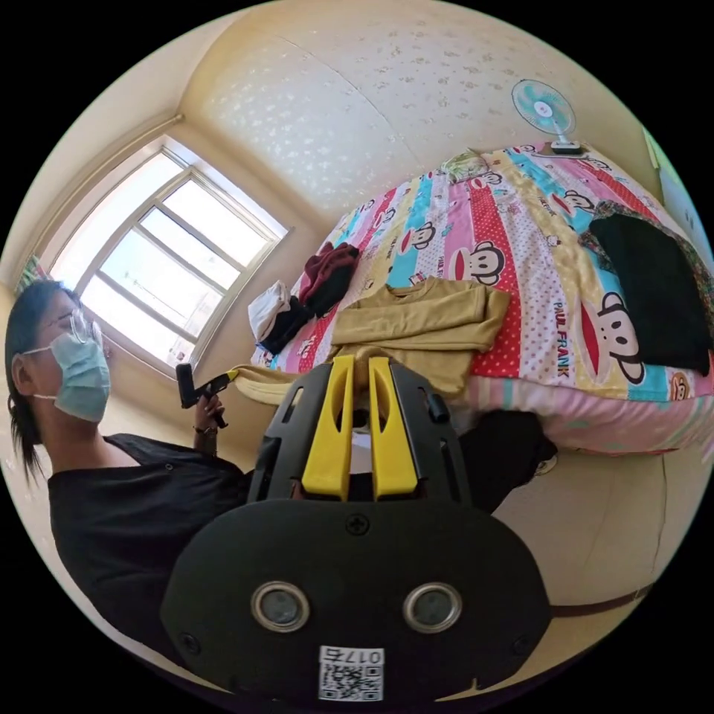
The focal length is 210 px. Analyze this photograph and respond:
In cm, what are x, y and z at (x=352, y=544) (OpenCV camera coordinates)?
(-0.1, 4.4, 4.0)

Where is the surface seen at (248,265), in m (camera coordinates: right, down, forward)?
(-0.979, -0.882, 1.595)

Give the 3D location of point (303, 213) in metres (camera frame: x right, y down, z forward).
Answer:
(-0.525, -1.438, 1.663)

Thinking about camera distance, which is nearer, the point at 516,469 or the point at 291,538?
the point at 291,538

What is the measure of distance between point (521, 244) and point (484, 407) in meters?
0.430

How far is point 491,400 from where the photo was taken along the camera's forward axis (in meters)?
0.316

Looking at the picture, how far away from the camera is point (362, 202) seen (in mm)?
1409

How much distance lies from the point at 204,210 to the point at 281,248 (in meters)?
0.857

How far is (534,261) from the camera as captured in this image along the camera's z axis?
34.3 cm

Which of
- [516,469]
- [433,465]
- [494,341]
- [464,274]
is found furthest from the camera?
[464,274]

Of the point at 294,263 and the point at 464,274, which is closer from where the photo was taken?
the point at 464,274

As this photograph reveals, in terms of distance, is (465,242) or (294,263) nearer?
(465,242)

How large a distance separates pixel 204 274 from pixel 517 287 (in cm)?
191.8

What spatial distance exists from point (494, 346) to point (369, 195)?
1646mm

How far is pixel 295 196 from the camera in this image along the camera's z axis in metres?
1.513

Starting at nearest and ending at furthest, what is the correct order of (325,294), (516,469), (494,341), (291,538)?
(291,538)
(516,469)
(494,341)
(325,294)

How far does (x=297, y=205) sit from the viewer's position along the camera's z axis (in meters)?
1.600

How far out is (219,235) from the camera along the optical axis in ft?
4.537

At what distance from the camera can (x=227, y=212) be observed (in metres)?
1.394

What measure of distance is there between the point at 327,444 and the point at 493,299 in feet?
1.365

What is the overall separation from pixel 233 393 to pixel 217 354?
1.074ft

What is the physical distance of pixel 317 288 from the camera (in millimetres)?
764

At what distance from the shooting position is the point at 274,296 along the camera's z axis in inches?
33.45
